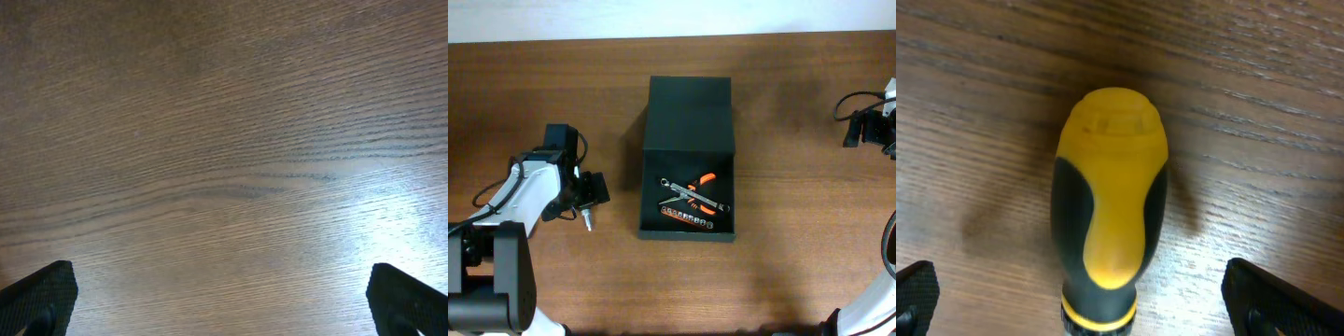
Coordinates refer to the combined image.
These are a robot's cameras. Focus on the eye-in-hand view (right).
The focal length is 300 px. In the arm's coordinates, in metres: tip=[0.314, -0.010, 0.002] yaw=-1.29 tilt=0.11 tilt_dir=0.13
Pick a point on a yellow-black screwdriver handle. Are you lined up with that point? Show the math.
Yellow-black screwdriver handle: pixel (1109, 205)
Spot straight below the gripper: (1079, 275)
Offset right in the picture ~ 0.007 m
Offset up in the picture ~ 0.033 m
Picture right, in the arm's axes = (cos(yaw), sin(yaw)) = (cos(-1.29), sin(-1.29)) = (0.277, -0.961)
Picture up, in the arm's axes = (-sin(yaw), cos(yaw)) = (0.961, 0.277)
Move = offset right * picture right + offset up * picture up = 0.007 * (0.277, -0.961) + 0.033 * (0.961, 0.277) = (0.034, 0.002) m
New position = tip + move = (0.314, -0.010) + (0.034, 0.002) = (0.348, -0.008) m
Length of the move = sqrt(0.034**2 + 0.002**2) = 0.034 m
Lined up (within 0.02 m)? 0.034 >= 0.02, so no
